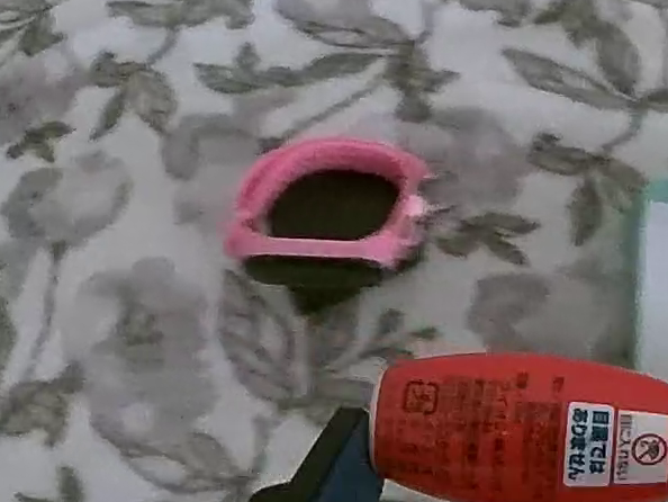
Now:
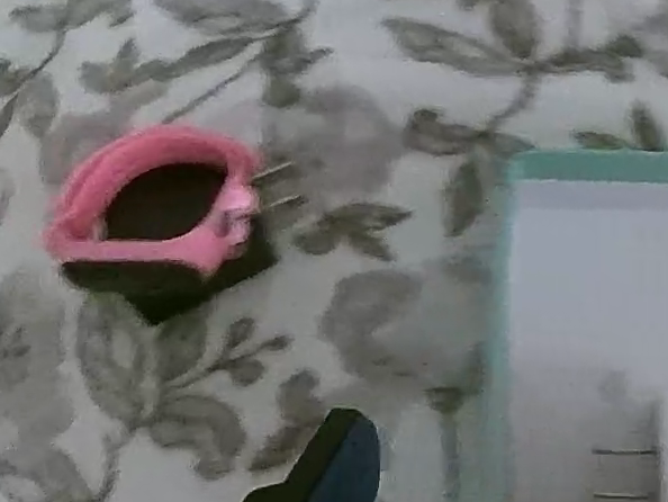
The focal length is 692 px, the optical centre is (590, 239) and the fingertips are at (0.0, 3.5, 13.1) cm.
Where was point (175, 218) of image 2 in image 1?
[341, 218]
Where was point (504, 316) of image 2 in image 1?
[639, 316]
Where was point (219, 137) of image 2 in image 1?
[391, 150]
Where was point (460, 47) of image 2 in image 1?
[571, 80]
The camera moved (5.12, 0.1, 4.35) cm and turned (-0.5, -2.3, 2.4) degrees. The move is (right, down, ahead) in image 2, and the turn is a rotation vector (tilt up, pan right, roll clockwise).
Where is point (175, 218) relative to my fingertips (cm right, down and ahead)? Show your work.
Match in image 1: (341, 218)
Lens distortion: too large to triangulate
Depth ≈ 18.3 cm
Right of the camera ≈ -12.6 cm
Down from the camera ≈ -0.6 cm
Offset = (right, down, depth) - fingertips = (-12.6, -0.6, 18.3) - (0.0, 3.5, 13.1) = (-12.6, -4.1, 5.2) cm
Between the fingers? no
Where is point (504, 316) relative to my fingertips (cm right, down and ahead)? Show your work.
Match in image 1: (639, 316)
Lens distortion: small
Corrected for the turn = (639, 316) rotated by (0.5, 2.3, -2.4) degrees = (670, 307)
Parallax in x = 670 - 504 = 166 px
Pixels from centre = 670 - 590 = 80 px
Depth = (focal length * move right - pixels from centre * move ahead) / parallax = (692 * 5.12 - 80 * 4.35) / 166 = (3543.04 - 348) / 166 = 3195.04 / 166 = 19.2 cm
Right of the camera = (x - centre x) * depth / focal length = (504 - 590) * 19.2 / 692 = -2.4 cm
Down from the camera = (y - centre y) * depth / focal length = (316 - 239) * 19.2 / 692 = 2.1 cm
Offset = (right, down, depth) - fingertips = (-2.4, 2.1, 19.2) - (0.0, 3.5, 13.1) = (-2.4, -1.4, 6.1) cm
Between the fingers? no
